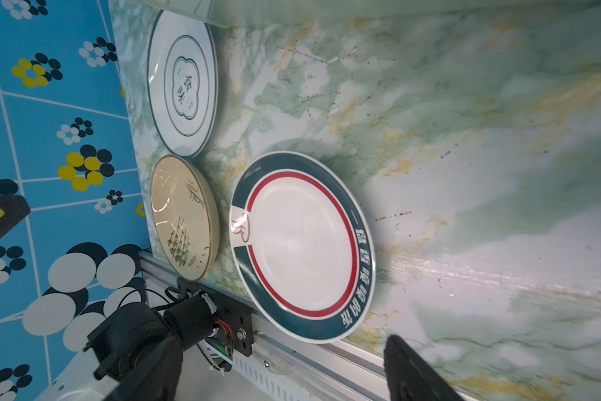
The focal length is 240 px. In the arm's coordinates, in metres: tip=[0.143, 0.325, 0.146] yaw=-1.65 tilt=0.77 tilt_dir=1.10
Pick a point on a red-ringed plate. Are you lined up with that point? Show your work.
Red-ringed plate: pixel (301, 245)
Where the gripper would land, going straight down: (389, 254)
Offset right in the picture ≈ -0.084 m
Offset up in the picture ≈ -0.011 m, after correcting for the viewing angle (in raw pixels, the point is above the landing spot)
Picture right, in the arm's axes = (cos(yaw), sin(yaw)) = (cos(-1.65), sin(-1.65)) = (-0.079, -0.997)
Picture up, in the arm's axes = (-sin(yaw), cos(yaw)) = (0.997, -0.079)
Move = offset right × picture right + offset up × picture up = -0.084 × (-0.079, -0.997) + (-0.011) × (0.997, -0.079) = (-0.004, 0.085) m
Goal = tip + move = (0.143, 0.325) + (-0.004, 0.085) = (0.139, 0.410) m
Distance to move = √((-0.004)² + 0.085²) = 0.085 m
Lined up (within 0.02 m)? 0.085 ≥ 0.02, so no
